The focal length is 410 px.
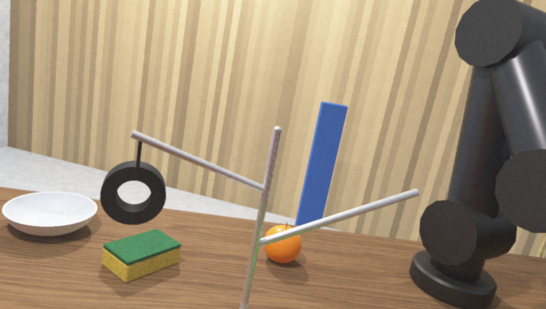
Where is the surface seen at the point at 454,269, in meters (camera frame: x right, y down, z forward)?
(0.308, 0.194, 0.689)

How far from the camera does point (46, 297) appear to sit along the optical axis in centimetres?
51.6

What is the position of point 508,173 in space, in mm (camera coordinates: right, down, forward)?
(320, 26, 554)

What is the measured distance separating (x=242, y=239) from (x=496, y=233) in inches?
17.08

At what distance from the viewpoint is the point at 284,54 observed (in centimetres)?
290.5

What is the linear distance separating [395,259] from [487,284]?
166mm

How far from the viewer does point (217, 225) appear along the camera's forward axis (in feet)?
2.634

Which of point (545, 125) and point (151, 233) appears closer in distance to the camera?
point (545, 125)

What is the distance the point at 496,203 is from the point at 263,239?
0.439 metres

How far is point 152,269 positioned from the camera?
0.605 metres

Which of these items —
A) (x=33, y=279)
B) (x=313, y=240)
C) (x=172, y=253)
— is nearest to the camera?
(x=33, y=279)

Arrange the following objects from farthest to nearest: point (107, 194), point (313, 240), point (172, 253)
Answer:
1. point (313, 240)
2. point (172, 253)
3. point (107, 194)

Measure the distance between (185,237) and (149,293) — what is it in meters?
0.175

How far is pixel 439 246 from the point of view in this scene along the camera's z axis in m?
0.689

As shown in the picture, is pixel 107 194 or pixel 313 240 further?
pixel 313 240

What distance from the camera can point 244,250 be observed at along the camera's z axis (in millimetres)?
728

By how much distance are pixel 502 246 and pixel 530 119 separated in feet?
0.770

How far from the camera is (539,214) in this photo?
20.48 inches

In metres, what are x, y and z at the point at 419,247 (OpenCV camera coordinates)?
(0.316, 0.201, 0.879)

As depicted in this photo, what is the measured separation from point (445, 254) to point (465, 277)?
2.23 inches

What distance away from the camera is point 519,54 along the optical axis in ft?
1.970

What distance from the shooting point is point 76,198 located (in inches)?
29.07
